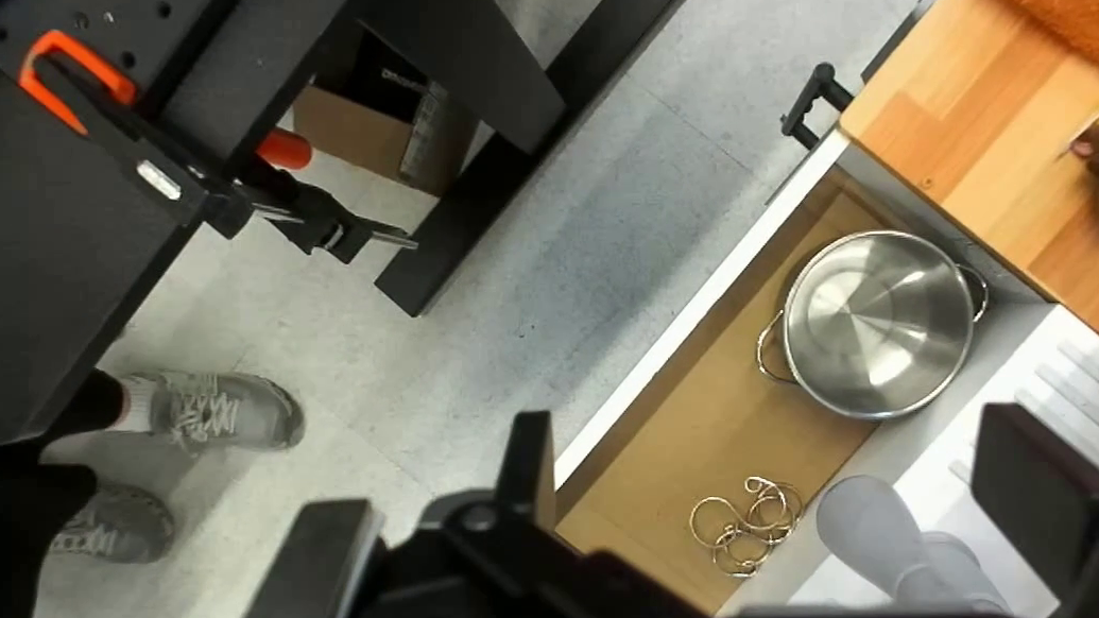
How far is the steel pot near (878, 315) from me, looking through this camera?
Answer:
52.8 centimeters
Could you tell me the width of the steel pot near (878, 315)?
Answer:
11.9 centimeters
